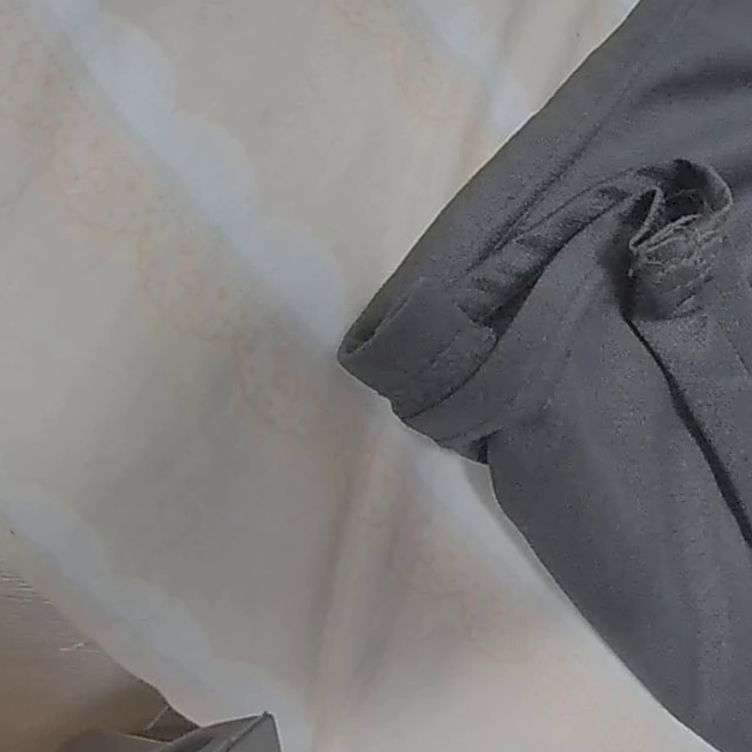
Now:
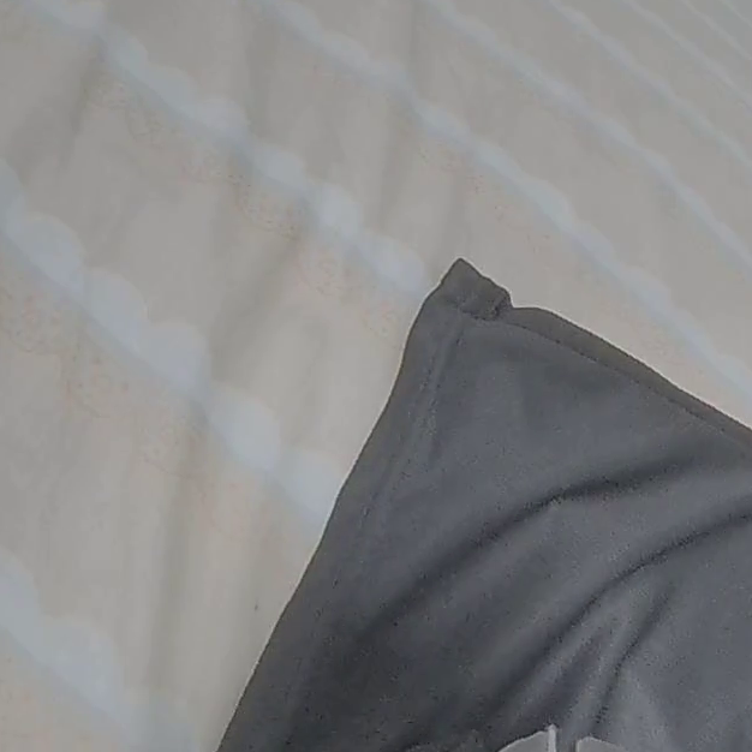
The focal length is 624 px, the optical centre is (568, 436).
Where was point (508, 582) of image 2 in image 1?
[744, 115]
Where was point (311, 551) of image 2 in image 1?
[621, 21]
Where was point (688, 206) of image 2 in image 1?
out of view
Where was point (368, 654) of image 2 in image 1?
[655, 104]
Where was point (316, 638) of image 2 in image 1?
[623, 73]
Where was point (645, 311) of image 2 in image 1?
out of view
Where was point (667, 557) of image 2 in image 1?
out of view
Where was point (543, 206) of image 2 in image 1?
out of view
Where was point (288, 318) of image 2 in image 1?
out of view
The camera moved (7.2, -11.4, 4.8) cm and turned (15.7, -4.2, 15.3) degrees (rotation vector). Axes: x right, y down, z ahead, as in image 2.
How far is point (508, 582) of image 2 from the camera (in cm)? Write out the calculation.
In image 1: (744, 115)
Lens distortion: too large to triangulate
Depth by eye: about 18.0 cm
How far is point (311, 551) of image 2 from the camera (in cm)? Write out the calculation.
In image 1: (621, 21)
Lens distortion: too large to triangulate
Depth by eye: about 16.0 cm
